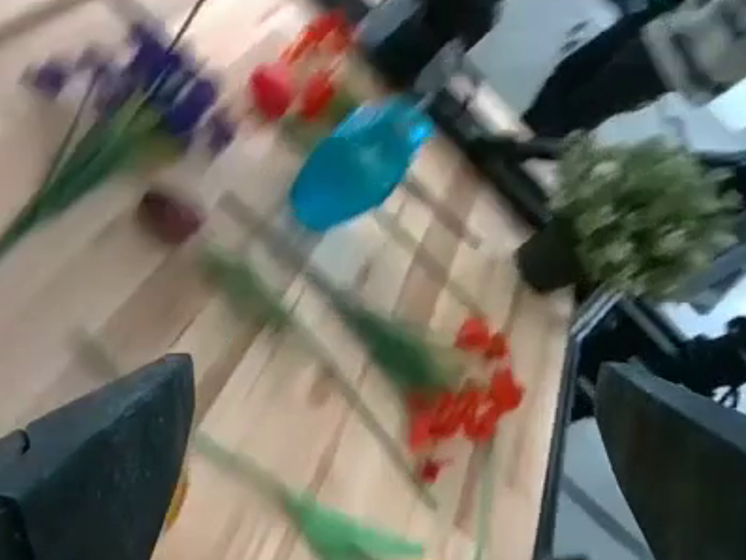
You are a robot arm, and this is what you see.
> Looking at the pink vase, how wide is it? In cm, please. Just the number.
Not visible.
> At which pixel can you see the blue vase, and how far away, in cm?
column 363, row 158, 47.3 centimetres
